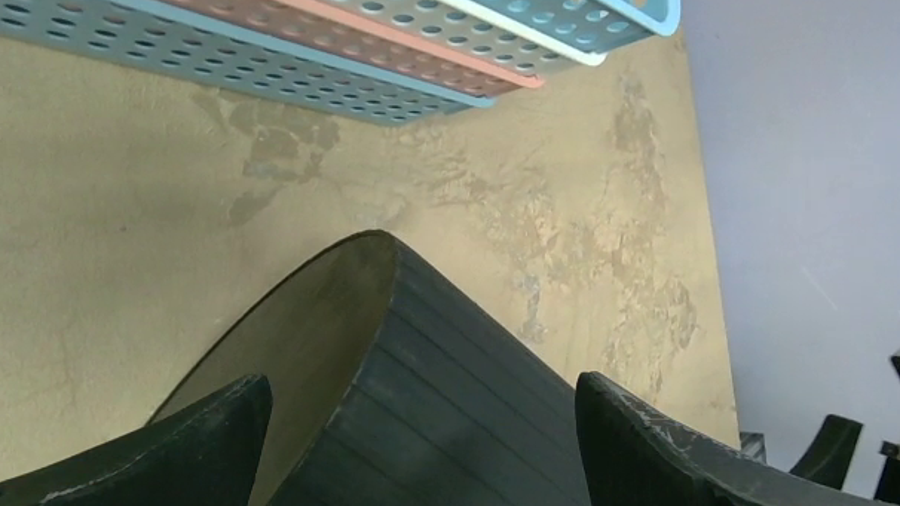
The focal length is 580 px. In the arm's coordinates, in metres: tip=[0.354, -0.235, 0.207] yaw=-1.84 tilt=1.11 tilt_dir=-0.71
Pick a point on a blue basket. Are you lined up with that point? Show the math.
Blue basket: pixel (24, 0)
Where the gripper would land, going straight down: (376, 382)
Offset right in the image ~ -0.080 m
Offset up in the image ~ 0.138 m
Image right, in the arm's axes = (cos(yaw), sin(yaw)) = (cos(-1.84), sin(-1.84)) = (-0.266, -0.964)
Image up, in the arm's axes = (-sin(yaw), cos(yaw)) = (0.964, -0.266)
Move = offset right * image right + offset up * image up = -0.080 * (-0.266, -0.964) + 0.138 * (0.964, -0.266) = (0.154, 0.040) m
New position = tip + move = (0.354, -0.235) + (0.154, 0.040) = (0.508, -0.195) m
Length of the move = sqrt(0.154**2 + 0.040**2) = 0.159 m
Lined up (within 0.02 m)? 0.159 >= 0.02, so no
